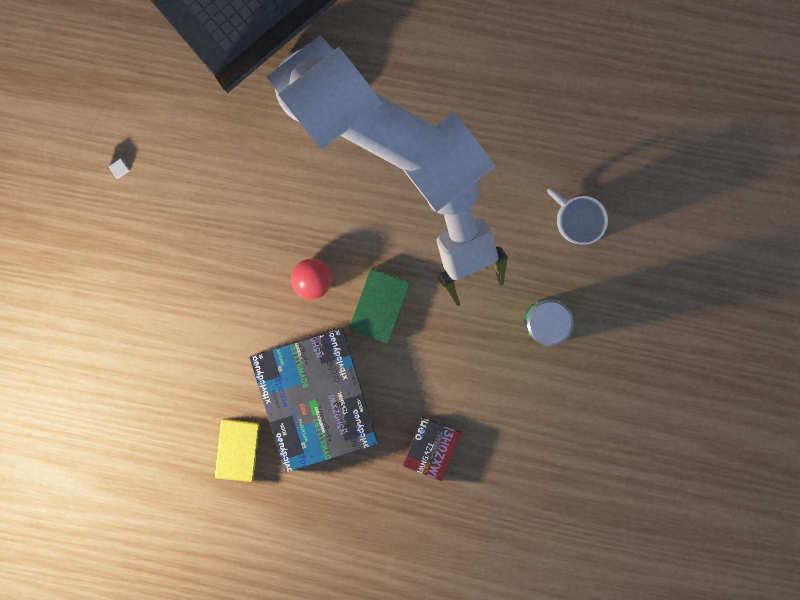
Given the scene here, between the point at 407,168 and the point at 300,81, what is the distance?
21.7 centimetres

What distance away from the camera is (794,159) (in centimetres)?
480.3

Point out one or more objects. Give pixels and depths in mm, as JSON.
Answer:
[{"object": "box", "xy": [431, 448], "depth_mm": 4785}, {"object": "can", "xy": [549, 322], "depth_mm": 4699}]

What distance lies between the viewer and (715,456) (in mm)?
4815

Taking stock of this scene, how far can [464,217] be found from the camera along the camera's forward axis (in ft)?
14.172

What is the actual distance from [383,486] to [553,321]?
1.317 feet

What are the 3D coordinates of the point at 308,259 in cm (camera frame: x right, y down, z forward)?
(-14.8, -6.6, 476.4)

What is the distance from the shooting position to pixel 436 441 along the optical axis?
4.784m

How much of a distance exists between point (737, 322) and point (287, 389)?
0.743m

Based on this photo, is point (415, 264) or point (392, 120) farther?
point (415, 264)

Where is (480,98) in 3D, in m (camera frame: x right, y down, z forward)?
(0.131, -0.329, 4.800)

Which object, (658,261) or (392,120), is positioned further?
(658,261)

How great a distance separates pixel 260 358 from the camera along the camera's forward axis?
4.757m

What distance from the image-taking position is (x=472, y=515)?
481.7 cm

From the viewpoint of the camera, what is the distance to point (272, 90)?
4.799 m

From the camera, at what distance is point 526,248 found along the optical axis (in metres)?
4.806

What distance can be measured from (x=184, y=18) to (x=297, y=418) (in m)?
0.675
